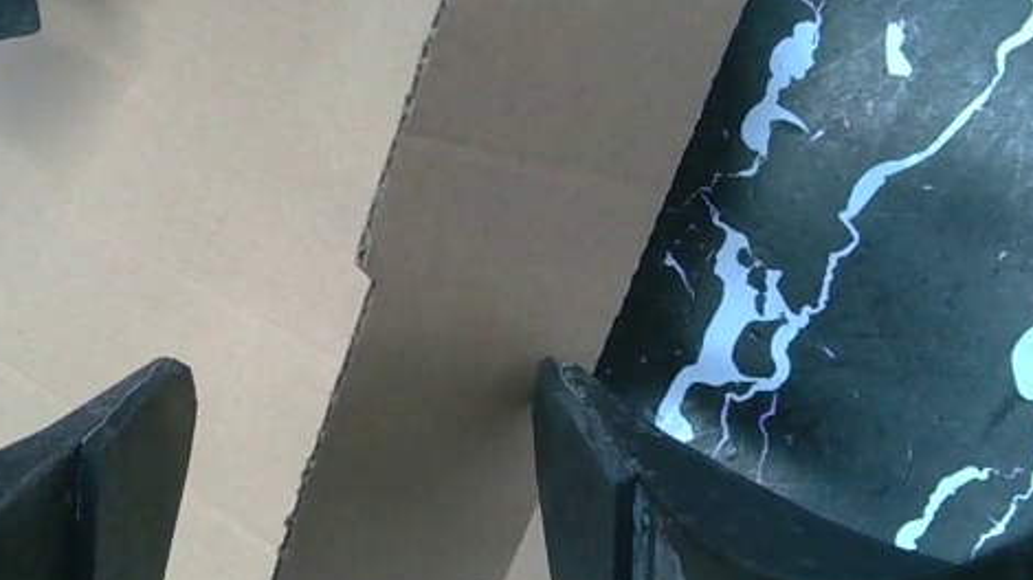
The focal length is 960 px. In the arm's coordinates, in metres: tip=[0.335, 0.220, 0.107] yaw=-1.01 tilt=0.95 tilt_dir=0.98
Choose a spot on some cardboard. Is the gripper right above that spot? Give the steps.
Cardboard: at (115, 203)
Spot straight below the gripper: (356, 379)
Gap right in the image: about -0.139 m
Gap up in the image: about 0.032 m
Image right, in the arm's axes = (cos(yaw), sin(yaw)) = (cos(-1.01), sin(-1.01)) = (0.532, -0.847)
Image up, in the arm's axes = (-sin(yaw), cos(yaw)) = (0.847, 0.532)
Move = gap right * image right + gap up * image up = -0.139 * (0.532, -0.847) + 0.032 * (0.847, 0.532) = (-0.047, 0.135) m
Target = tip + move = (0.335, 0.220) + (-0.047, 0.135) = (0.288, 0.355) m
Distance to move = sqrt((-0.047)^2 + 0.135^2) = 0.143 m
Lined up (within 0.02 m)? 0.143 >= 0.02, so no
